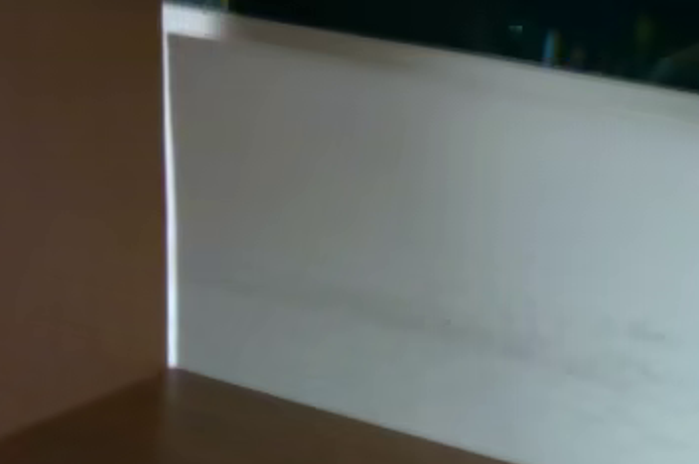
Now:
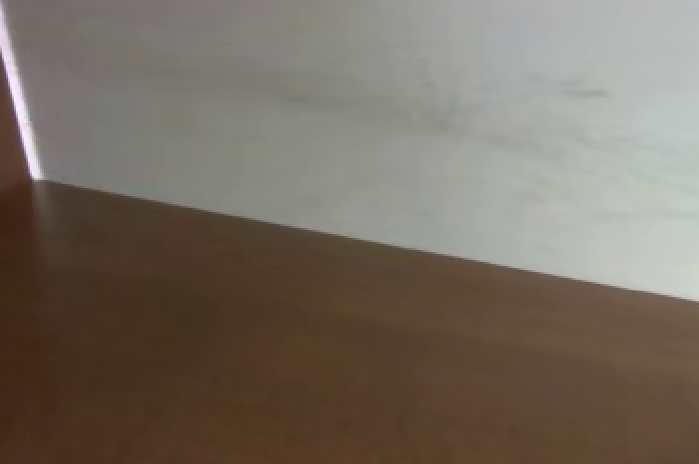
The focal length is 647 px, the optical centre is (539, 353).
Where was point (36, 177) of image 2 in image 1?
[172, 364]
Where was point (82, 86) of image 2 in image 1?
[224, 295]
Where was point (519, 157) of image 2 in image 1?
[589, 385]
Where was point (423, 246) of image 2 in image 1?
[495, 453]
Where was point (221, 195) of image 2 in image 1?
[322, 391]
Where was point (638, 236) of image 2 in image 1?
[697, 463]
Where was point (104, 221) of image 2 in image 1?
[221, 411]
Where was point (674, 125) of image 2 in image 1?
out of view
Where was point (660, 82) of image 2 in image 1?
out of view
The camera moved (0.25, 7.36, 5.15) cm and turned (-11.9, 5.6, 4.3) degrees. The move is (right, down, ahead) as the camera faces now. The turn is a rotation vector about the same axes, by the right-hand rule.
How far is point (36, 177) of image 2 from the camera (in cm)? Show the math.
Same point in image 1: (172, 364)
Lens distortion: too large to triangulate
Depth ≈ 64.2 cm
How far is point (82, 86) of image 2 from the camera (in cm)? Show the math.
Same point in image 1: (224, 295)
Lens distortion: too large to triangulate
Depth ≈ 59.4 cm
